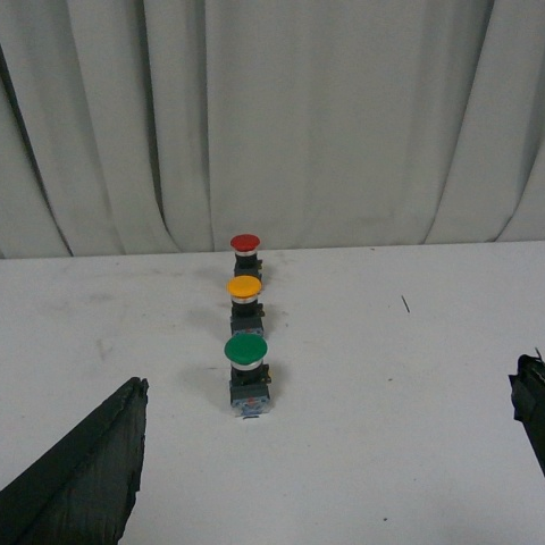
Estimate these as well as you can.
the yellow button at (245, 298) horizontal side vs hand: left
remaining stroke from the fingertips to the yellow button at (245, 298): 336 mm
